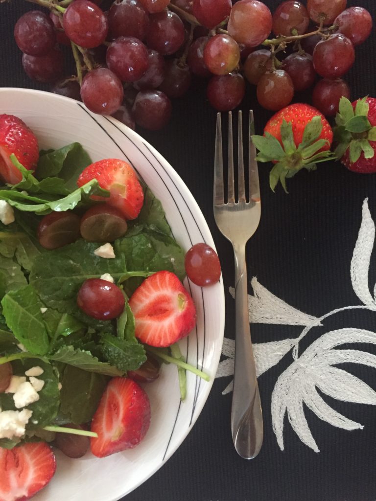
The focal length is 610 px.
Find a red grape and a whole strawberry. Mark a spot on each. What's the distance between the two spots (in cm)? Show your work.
Red grape: at (101, 299), depth ≈ 30.8 cm
Whole strawberry: at (294, 142), depth ≈ 31.7 cm
Difference across the image ≈ 12.7 cm
Depth difference = 31.7 - 30.8 = 0.9 cm
Distance = √(difference across the image² + depth difference²) = √(12.7² + 0.9²) = 12.7 cm
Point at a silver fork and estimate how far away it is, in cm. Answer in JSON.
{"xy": [241, 233], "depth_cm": 33.9}
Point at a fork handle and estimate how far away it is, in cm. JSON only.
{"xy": [245, 372], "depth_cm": 33.8}
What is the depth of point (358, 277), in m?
0.351
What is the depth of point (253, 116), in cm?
34.2
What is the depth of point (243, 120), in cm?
34.5
